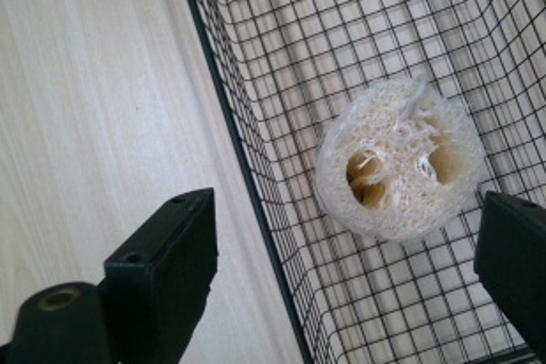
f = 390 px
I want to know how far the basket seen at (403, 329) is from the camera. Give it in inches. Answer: The depth is 8.7 in.
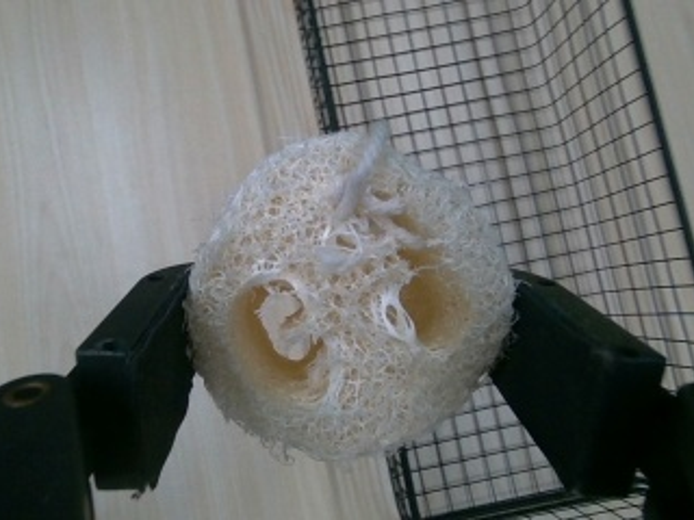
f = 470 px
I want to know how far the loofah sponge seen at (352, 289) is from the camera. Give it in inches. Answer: The depth is 3.1 in.
